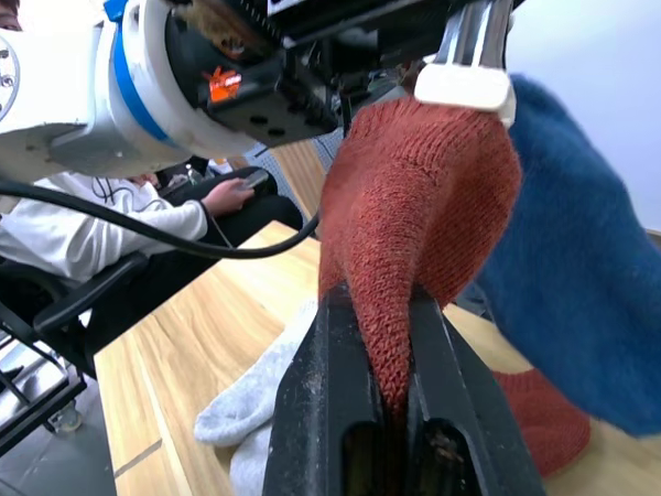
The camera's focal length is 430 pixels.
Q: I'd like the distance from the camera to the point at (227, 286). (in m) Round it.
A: Close to 0.62 m.
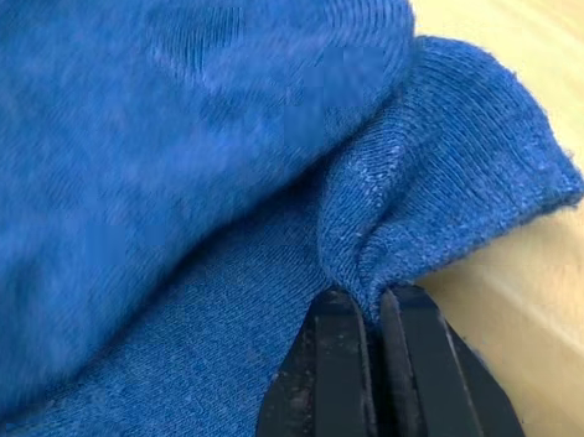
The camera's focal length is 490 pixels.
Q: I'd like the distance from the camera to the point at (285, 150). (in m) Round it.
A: Close to 0.10 m.
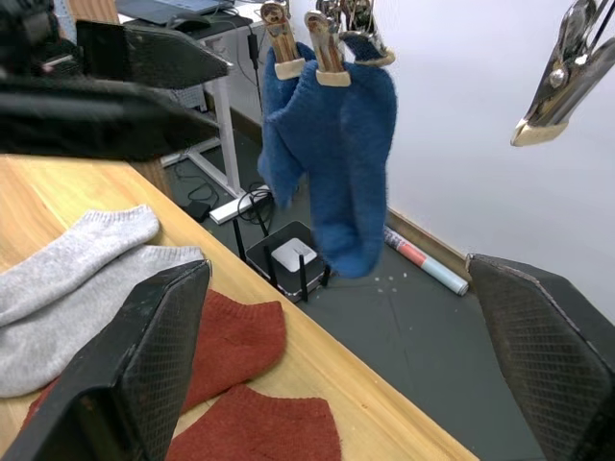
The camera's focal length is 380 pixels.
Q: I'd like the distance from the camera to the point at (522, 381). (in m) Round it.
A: Close to 0.08 m.
